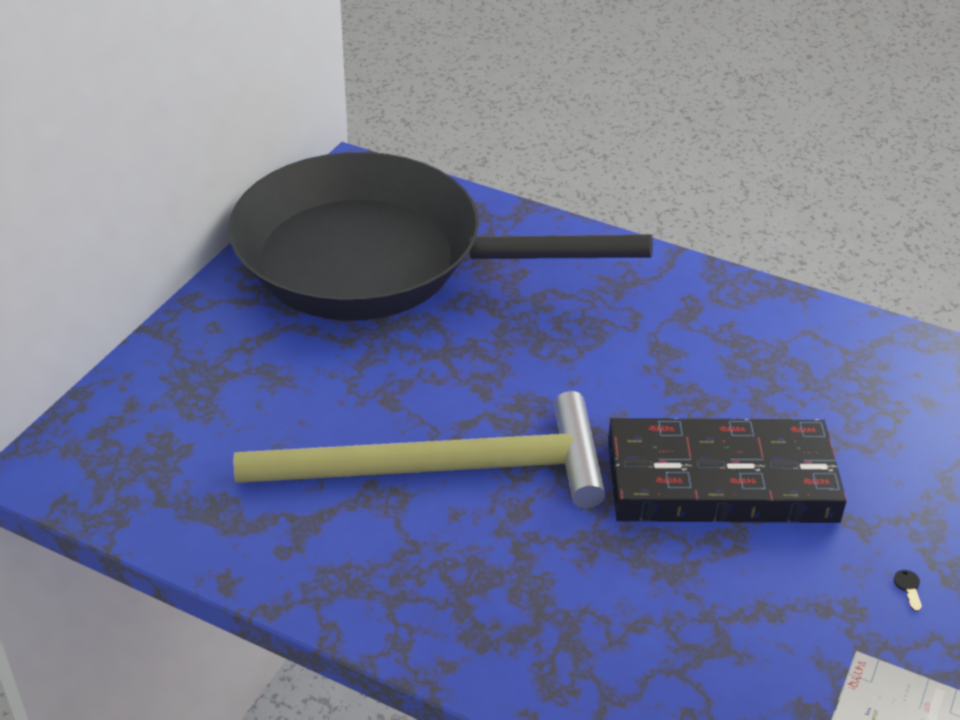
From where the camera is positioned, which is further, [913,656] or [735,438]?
[735,438]

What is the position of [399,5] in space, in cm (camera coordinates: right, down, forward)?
(-18.6, -81.9, 321.8)

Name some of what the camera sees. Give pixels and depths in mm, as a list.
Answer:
- key (908, 586): 1067 mm
- hammer (446, 456): 1137 mm

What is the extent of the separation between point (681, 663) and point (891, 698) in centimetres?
20.6

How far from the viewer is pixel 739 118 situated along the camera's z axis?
2876 mm

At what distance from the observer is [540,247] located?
1300mm

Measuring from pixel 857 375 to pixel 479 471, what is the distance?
0.362 meters

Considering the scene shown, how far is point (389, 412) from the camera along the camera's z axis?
1206 mm

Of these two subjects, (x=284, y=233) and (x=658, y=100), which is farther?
(x=658, y=100)

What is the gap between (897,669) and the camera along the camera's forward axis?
851mm

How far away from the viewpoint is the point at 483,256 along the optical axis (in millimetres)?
1320

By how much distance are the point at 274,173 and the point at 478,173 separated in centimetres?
134.0

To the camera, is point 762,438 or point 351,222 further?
point 351,222

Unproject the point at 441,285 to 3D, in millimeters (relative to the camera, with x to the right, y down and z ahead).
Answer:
(-36, -71, 1318)

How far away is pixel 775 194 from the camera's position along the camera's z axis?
2673mm

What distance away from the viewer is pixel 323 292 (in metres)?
1.321

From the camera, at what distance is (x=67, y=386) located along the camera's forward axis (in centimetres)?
121.7

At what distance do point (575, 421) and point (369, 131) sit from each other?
1757 mm
